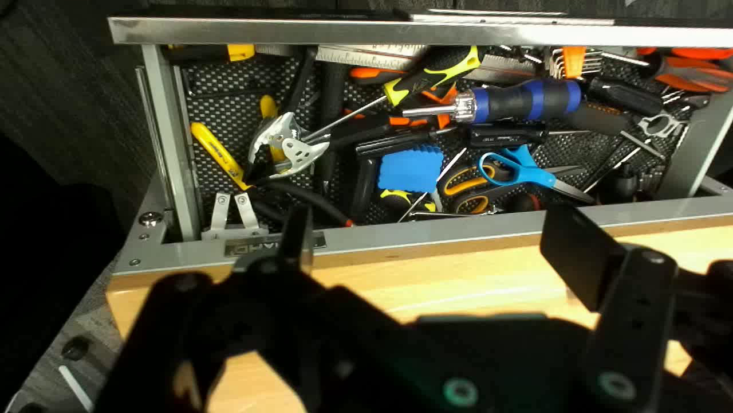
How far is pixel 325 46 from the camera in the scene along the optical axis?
367mm

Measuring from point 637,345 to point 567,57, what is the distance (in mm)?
441

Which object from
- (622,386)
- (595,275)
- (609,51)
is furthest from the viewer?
(609,51)

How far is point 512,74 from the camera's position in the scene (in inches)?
17.83

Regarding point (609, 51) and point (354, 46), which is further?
point (609, 51)

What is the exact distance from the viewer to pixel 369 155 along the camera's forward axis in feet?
1.405

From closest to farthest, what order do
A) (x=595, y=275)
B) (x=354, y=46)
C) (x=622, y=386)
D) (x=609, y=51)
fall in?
(x=622, y=386), (x=595, y=275), (x=354, y=46), (x=609, y=51)

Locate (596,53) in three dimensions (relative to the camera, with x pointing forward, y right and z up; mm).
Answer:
(465, 253, 171)

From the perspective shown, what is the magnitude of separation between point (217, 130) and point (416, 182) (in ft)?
0.698

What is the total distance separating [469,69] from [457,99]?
0.105 ft

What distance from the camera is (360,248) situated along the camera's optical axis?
425 millimetres

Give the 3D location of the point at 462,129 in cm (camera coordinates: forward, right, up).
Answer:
(45.8, 10.3, 8.6)

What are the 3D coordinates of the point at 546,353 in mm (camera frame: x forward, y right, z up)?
(83, 35, -29)

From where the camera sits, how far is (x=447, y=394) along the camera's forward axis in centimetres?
6.6

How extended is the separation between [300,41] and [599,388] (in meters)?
0.333

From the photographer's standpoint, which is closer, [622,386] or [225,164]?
[622,386]

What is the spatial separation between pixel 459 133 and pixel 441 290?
0.569 feet

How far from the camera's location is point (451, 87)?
0.433 metres

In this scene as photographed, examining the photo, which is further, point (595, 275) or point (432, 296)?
point (432, 296)

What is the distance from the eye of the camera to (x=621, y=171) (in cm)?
57.5

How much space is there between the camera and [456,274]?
1.405 ft

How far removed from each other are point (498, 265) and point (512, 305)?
0.203 feet

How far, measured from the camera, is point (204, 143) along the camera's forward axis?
40.6 centimetres
